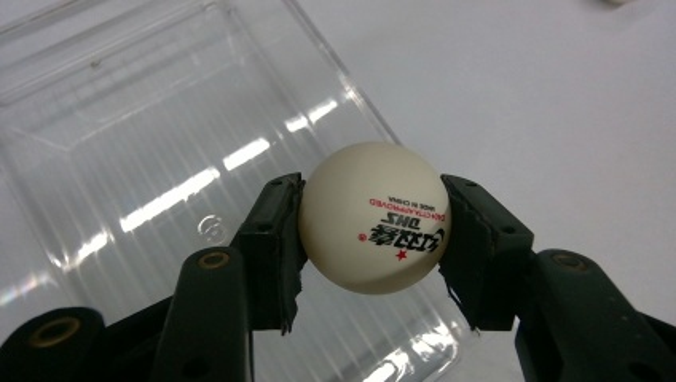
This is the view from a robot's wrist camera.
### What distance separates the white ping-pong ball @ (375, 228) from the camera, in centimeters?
6.9 centimeters.

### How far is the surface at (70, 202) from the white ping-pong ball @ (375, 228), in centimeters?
18.7 centimeters.

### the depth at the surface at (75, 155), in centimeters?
18.7 centimeters.

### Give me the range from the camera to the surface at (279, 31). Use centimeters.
21.1 centimeters.

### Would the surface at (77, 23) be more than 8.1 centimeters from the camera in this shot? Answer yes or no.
Yes.

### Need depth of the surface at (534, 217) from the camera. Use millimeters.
202 millimeters.

